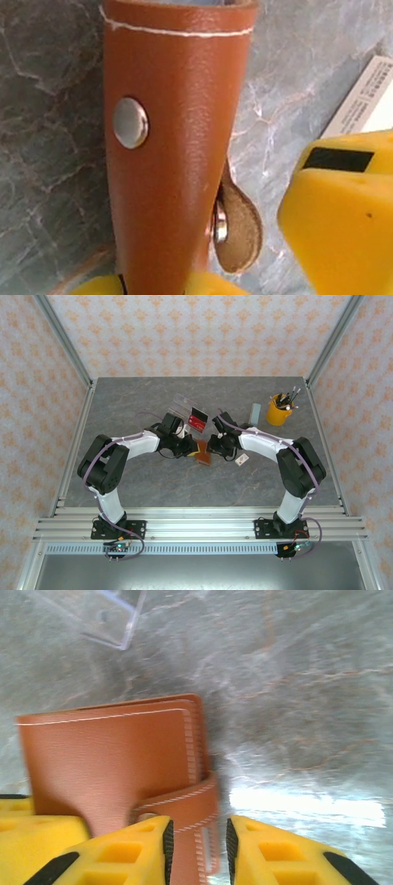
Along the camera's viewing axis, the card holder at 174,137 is 7 centimeters out.
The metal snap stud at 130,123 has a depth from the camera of 7 centimeters.
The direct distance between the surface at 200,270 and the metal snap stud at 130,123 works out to 3 centimeters.
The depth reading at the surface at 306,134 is 23 centimeters.
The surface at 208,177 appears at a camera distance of 7 centimeters.
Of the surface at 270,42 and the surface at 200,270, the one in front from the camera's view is the surface at 200,270.
